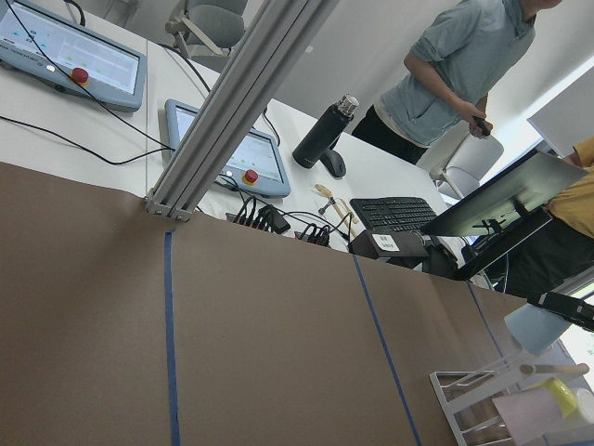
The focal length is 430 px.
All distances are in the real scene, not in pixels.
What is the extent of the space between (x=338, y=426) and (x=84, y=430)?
327mm

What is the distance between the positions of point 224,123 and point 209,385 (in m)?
0.321

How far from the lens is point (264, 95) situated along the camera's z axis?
20.48 inches

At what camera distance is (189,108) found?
1000mm

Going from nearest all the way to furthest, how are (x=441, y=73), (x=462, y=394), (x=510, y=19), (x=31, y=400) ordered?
(x=31, y=400), (x=462, y=394), (x=510, y=19), (x=441, y=73)

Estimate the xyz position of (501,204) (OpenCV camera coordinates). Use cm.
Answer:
(51.5, -5.2, 108.8)

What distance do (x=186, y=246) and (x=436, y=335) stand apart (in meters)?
0.547

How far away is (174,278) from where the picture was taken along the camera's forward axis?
23.16 inches

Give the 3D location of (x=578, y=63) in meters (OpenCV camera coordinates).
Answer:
(1.508, -0.868, 2.299)

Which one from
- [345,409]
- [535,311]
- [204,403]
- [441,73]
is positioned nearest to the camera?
[204,403]

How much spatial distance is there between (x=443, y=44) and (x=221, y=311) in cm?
131.1

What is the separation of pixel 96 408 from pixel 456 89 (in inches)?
62.19

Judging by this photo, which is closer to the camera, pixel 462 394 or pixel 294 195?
pixel 462 394

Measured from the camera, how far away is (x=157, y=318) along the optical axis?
21.09 inches

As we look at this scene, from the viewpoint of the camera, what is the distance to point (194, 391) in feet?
1.657

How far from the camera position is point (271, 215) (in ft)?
3.034

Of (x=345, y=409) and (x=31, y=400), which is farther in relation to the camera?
(x=345, y=409)

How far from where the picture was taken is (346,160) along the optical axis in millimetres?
1408

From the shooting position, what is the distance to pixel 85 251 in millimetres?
535

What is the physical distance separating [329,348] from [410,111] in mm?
1267

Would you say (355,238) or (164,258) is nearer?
(164,258)

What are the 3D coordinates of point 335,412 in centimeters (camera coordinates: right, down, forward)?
(5.4, 26.3, 60.8)

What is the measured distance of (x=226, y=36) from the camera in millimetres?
1986
